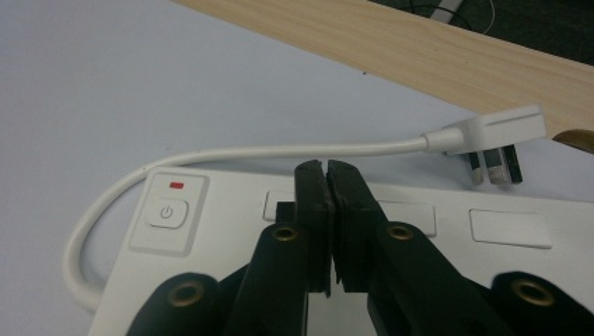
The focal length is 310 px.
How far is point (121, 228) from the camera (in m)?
0.164
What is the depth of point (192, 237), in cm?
13.3
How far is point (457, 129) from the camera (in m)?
0.148
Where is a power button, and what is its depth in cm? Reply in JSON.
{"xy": [167, 213], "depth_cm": 13.7}
